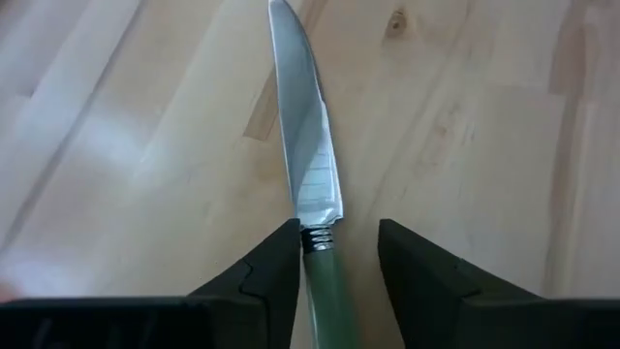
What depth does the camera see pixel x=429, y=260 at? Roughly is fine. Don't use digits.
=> Seventy-four millimetres
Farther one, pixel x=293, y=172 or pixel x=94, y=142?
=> Pixel x=94, y=142
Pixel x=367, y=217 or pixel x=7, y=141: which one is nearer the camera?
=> Pixel x=367, y=217
